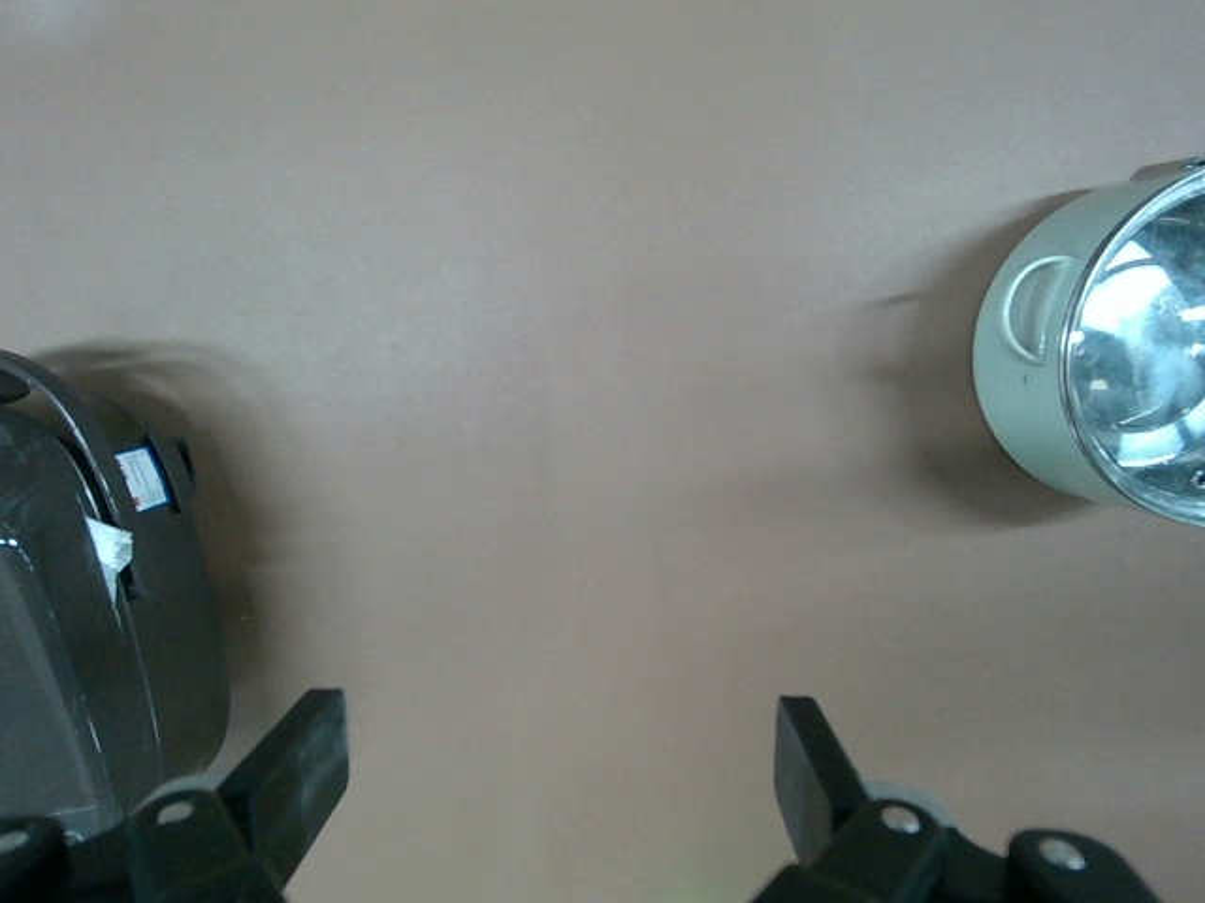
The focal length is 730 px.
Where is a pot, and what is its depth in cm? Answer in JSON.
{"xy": [1025, 367], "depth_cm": 51.6}
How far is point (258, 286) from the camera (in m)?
0.592
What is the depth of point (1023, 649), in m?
0.641
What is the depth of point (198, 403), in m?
0.605
